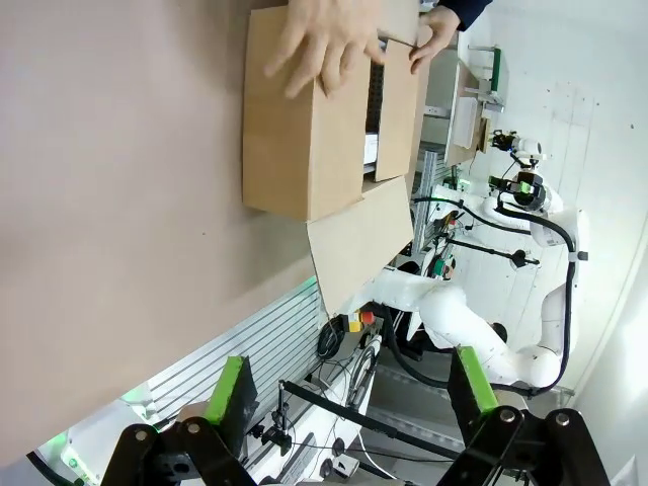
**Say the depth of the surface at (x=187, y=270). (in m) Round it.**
about 0.41m

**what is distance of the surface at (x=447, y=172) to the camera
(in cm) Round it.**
about 222cm

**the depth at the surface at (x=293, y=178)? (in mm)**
about 404mm

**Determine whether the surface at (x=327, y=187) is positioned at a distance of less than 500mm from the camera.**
yes

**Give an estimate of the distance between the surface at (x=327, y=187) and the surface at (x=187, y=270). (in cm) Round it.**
about 19cm

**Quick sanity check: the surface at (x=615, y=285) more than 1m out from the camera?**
yes

